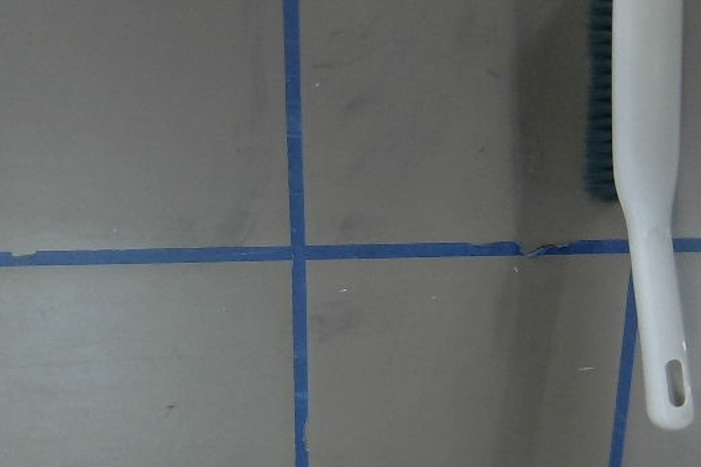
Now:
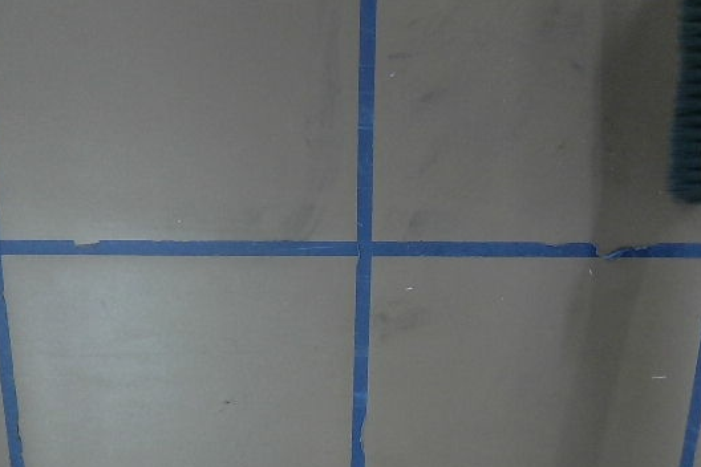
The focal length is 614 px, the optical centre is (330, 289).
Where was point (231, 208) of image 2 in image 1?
[166, 217]
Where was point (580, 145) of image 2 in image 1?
[500, 148]
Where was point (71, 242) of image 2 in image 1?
[7, 253]
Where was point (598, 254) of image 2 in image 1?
[522, 252]
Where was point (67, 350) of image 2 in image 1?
[8, 361]
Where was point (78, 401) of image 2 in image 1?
[22, 411]
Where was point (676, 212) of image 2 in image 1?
[593, 211]
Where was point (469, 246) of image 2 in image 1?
[399, 247]
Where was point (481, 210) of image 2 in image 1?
[409, 213]
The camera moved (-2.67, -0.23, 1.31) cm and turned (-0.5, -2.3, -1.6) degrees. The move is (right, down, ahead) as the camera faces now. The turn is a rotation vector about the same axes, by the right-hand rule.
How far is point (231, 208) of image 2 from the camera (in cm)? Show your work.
Match in image 1: (166, 217)
Lens distortion: small
With the camera's turn undone = (166, 217) rotated by (0.5, 2.3, 1.6) degrees = (194, 208)
Disparity in x = 194 − 231 = -37 px
Pixels from centre = 194 − 330 = -136 px
Depth = (focal length × move right − pixels from centre × move ahead) ÷ disparity = (614 × (-2.67) − (-136) × 1.31) ÷ (-37) = (-1639.38 − (-178.16)) ÷ (-37) = -1461.22 ÷ (-37) = 39.5 cm
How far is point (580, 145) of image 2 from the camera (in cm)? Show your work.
Match in image 1: (500, 148)
Lens distortion: small
With the camera's turn undone = (500, 148) rotated by (0.5, 2.3, 1.6) degrees = (531, 146)
Disparity in x = 531 − 580 = -49 px
Pixels from centre = 531 − 330 = 201 px
Depth = (focal length × move right − pixels from centre × move ahead) ÷ disparity = (614 × (-2.67) − 201 × 1.31) ÷ (-49) = (-1639.38 − 263.31) ÷ (-49) = -1902.69 ÷ (-49) = 38.8 cm
